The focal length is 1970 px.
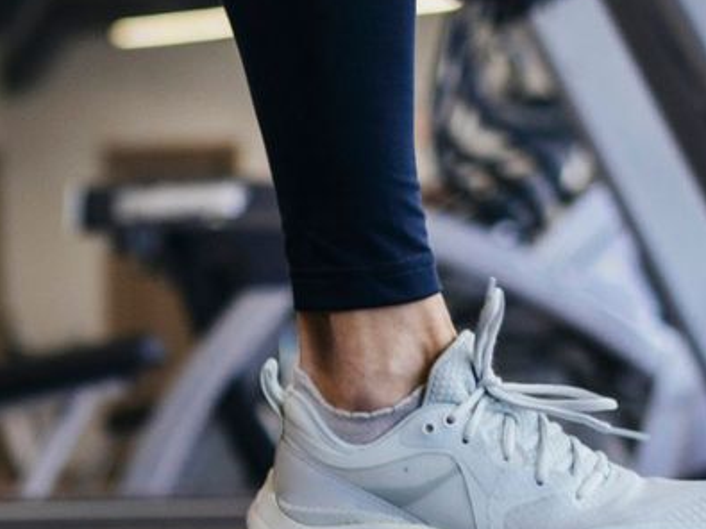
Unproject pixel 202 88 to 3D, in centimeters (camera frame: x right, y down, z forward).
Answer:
(-90, -106, 1183)

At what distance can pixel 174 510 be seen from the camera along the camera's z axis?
2790mm

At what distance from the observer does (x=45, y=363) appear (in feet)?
13.1

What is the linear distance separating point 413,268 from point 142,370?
3039 mm

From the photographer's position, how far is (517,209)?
14.8 feet

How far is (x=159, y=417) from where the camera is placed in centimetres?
357

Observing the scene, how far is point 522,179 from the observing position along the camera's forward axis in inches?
177

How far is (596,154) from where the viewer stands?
3186 mm

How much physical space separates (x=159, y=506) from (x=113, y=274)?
956cm

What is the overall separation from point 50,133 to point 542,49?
10091mm

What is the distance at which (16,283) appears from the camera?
42.6ft

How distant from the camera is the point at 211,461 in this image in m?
3.83

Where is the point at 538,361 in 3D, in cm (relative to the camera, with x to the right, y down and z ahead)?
(35, 19, 390)

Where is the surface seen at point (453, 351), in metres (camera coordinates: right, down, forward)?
(0.05, 0.04, 1.03)

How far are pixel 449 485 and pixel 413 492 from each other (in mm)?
19

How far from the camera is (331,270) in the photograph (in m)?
1.00

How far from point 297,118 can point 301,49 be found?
35mm
